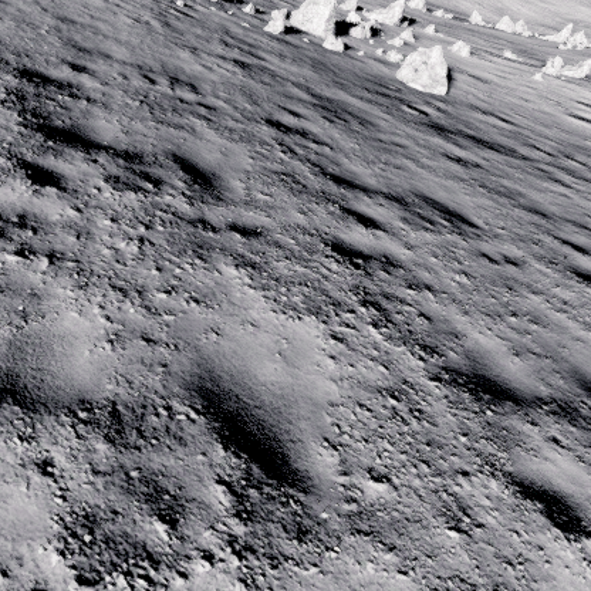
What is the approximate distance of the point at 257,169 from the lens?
6792mm

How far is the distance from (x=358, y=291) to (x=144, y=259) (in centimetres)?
230

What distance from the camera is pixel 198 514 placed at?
2670 millimetres

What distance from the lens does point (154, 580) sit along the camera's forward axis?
2.34 metres

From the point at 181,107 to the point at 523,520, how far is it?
760 centimetres

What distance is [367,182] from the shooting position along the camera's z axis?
767 cm

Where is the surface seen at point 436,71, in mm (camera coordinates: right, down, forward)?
(4634, -7413, 15522)

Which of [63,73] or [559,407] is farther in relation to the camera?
[63,73]

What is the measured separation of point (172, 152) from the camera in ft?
21.0

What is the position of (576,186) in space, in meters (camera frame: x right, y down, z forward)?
(6.47, -2.52, 11.01)

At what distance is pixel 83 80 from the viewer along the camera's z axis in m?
7.53

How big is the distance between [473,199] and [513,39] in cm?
3224

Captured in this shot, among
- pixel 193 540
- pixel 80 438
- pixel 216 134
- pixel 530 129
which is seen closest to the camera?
pixel 193 540

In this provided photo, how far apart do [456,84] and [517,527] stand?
683 inches

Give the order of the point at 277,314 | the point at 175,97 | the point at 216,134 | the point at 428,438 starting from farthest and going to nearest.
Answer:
the point at 175,97
the point at 216,134
the point at 277,314
the point at 428,438

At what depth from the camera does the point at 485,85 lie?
18373mm

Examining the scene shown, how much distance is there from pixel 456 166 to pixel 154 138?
629 cm

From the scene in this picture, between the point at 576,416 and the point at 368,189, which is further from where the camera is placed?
the point at 368,189

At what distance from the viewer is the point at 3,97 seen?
6175 millimetres

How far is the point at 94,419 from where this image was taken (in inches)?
115

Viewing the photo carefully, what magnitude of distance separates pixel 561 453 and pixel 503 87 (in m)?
18.9

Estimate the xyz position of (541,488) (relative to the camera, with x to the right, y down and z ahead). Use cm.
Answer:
(194, 153, 369)

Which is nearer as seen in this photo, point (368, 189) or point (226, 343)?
point (226, 343)
